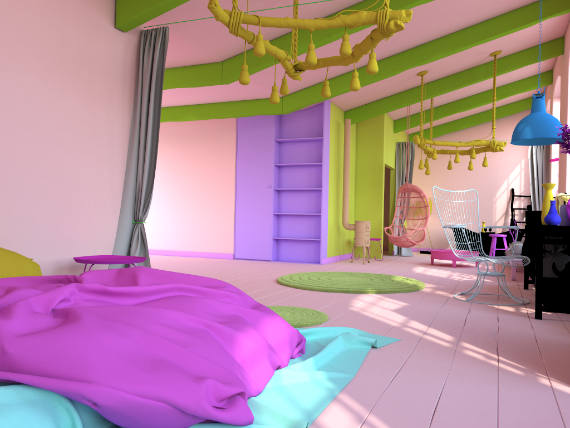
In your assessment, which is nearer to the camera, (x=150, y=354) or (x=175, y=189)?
(x=150, y=354)

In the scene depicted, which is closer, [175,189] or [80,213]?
[80,213]

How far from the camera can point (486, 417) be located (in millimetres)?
2084

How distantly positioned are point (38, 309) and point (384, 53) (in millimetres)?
6816

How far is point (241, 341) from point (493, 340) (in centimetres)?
202

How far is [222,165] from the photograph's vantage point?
9.93 metres

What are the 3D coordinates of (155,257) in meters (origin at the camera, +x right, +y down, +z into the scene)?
(-2.59, 0.76, 9.85)

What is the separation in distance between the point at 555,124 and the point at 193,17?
3990 mm

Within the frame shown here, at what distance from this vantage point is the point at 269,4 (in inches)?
218

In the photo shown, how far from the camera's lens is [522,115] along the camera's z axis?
12700 mm

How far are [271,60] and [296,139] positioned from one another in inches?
117

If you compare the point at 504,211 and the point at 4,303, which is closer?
the point at 4,303

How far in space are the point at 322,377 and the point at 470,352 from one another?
3.77 feet

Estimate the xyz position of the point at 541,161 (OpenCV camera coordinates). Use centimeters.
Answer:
(561, -126, 1080)

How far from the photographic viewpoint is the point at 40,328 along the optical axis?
189 centimetres

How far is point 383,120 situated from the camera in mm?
10846

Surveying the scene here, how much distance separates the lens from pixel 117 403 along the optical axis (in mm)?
1621

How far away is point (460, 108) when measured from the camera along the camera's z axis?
11217 mm

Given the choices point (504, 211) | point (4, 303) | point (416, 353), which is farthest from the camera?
point (504, 211)

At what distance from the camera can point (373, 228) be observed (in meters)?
10.9

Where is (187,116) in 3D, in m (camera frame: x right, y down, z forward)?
(-1.85, -1.94, 9.33)

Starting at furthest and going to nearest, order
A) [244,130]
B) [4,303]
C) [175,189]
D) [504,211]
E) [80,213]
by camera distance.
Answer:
[504,211]
[175,189]
[244,130]
[80,213]
[4,303]

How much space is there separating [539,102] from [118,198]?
14.6 ft
